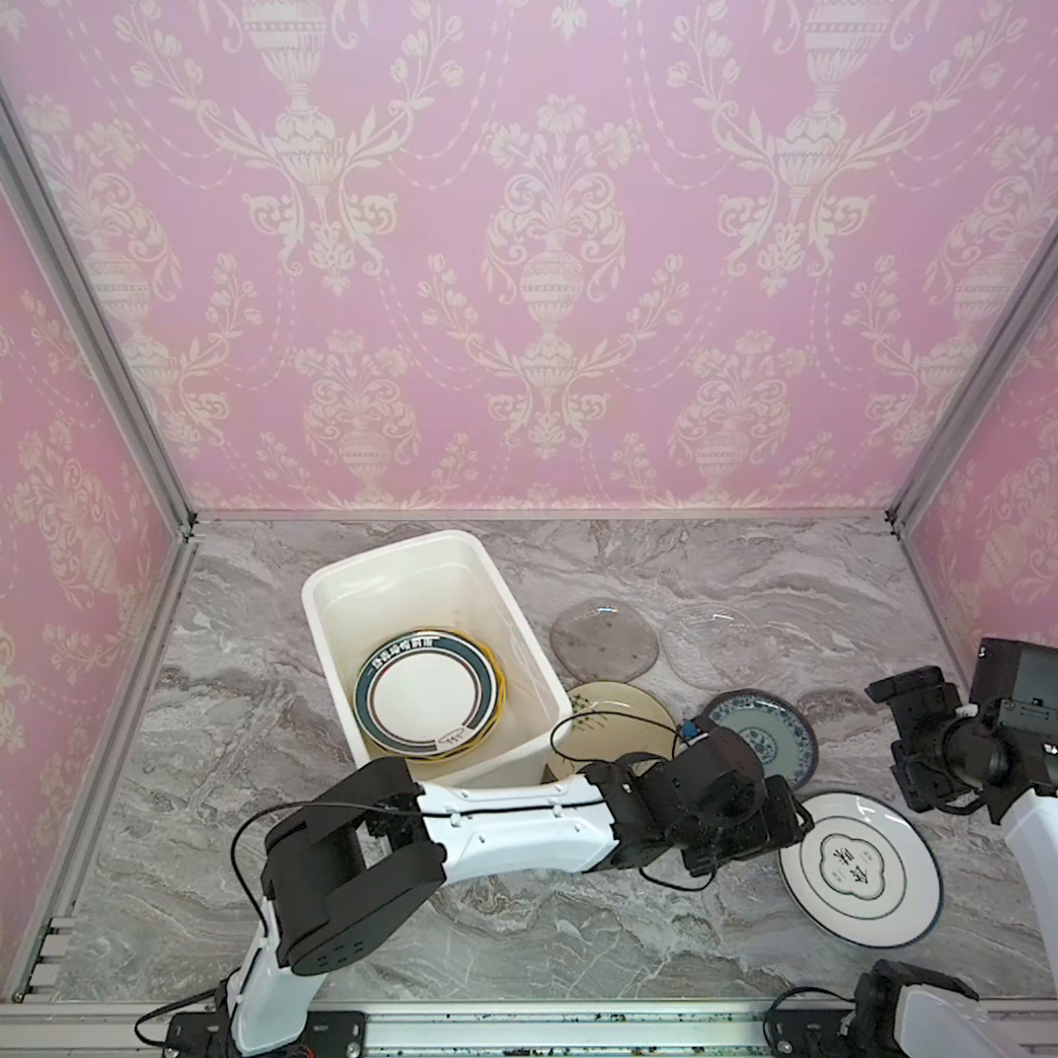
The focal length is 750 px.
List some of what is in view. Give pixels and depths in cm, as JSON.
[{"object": "white plate green red rim", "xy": [425, 693], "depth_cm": 98.3}, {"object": "clear glass plate", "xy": [597, 638], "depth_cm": 108.2}, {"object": "small blue patterned plate", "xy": [788, 742], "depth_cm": 97.4}, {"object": "white plastic bin", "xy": [439, 670], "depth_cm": 99.8}]
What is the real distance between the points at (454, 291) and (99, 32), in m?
0.442
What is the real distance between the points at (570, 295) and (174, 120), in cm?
48.8
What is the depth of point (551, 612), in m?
1.108
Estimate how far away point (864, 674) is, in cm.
105.1
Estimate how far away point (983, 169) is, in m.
0.854
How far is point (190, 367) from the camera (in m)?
1.059
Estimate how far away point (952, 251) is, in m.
0.931
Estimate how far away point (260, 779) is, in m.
0.949
